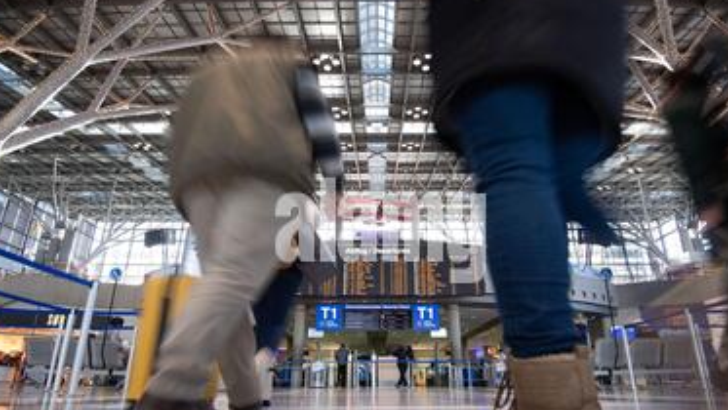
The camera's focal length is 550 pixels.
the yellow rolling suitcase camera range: 2.162 m
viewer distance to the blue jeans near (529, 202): 0.984 m
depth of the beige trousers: 1.485 m
